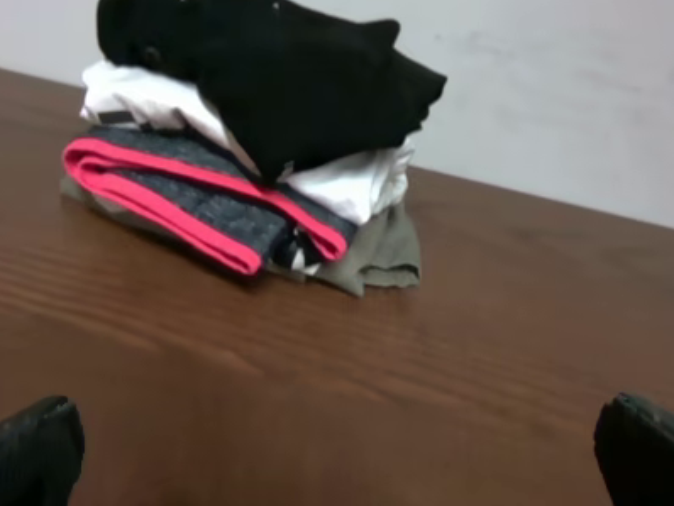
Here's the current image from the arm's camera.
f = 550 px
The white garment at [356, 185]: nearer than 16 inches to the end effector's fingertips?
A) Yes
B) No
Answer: A)
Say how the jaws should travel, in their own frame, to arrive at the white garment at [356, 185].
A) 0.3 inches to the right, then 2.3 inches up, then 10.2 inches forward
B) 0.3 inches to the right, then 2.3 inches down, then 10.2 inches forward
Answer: B)
